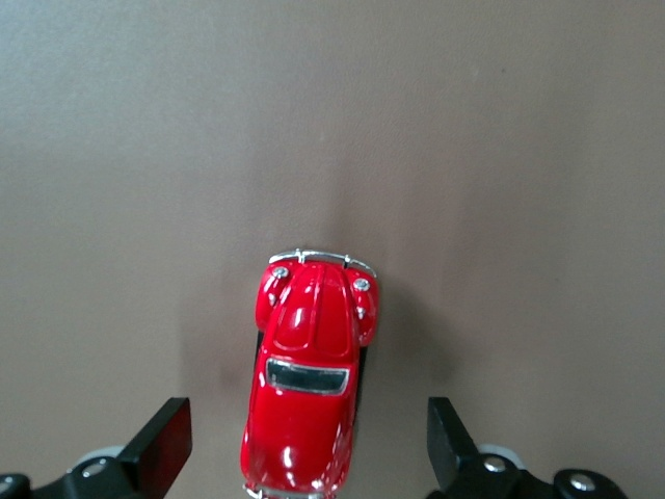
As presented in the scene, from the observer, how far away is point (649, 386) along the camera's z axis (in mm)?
182

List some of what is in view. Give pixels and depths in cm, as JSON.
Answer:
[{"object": "toy", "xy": [307, 385], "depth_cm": 13.6}]

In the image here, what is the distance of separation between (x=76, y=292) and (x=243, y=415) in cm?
9.2

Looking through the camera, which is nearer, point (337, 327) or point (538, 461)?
point (337, 327)

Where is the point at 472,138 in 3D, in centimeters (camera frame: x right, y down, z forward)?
(5.5, -4.7, 16.3)

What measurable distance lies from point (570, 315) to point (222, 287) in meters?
0.15

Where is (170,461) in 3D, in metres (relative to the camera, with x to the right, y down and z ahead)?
(-0.055, 0.070, 0.134)

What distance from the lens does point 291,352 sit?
0.445 feet

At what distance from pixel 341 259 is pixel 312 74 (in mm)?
75

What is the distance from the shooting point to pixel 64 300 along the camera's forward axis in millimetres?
175

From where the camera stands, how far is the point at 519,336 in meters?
0.18

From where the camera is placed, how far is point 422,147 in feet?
0.54

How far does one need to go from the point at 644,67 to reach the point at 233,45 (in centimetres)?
16.2

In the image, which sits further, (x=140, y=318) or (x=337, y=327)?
(x=140, y=318)

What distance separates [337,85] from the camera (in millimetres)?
159

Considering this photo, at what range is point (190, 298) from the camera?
175mm

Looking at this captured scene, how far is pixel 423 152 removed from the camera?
16.3cm
